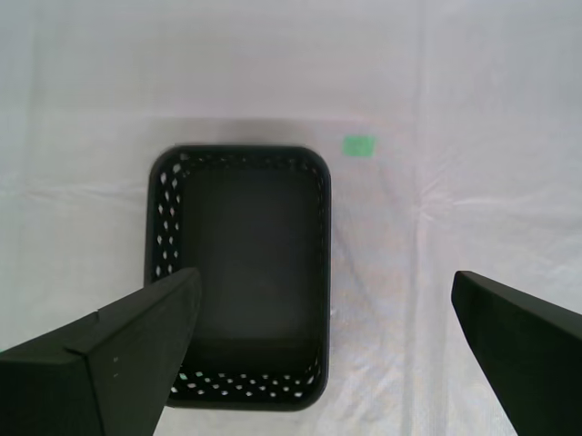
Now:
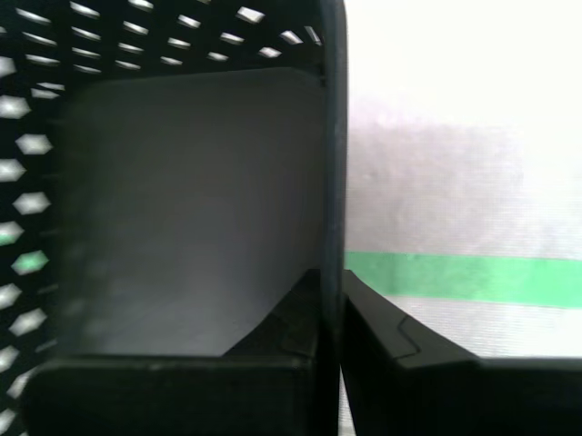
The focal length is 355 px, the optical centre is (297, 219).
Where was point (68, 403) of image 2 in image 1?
on the gripper
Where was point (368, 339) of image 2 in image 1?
on the gripper
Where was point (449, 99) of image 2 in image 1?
[131, 279]
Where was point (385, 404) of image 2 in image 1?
on the gripper
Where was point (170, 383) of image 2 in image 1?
on the gripper
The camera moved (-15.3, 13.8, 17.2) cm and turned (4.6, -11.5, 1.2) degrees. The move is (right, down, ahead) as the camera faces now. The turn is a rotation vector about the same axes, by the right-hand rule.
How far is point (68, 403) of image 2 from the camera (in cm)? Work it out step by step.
Match in image 1: it moves with the camera, so can't triangulate
Depth ≈ 3.6 cm
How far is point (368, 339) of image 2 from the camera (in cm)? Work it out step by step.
Match in image 1: it moves with the camera, so can't triangulate
Depth ≈ 6.8 cm
